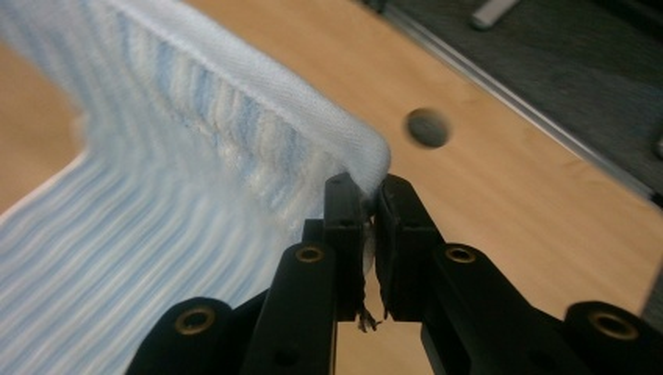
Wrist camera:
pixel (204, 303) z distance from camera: 61 millimetres
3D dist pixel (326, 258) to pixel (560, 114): 1374 millimetres
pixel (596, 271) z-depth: 315 millimetres
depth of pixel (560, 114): 1163 millimetres
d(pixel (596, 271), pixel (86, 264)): 454 millimetres
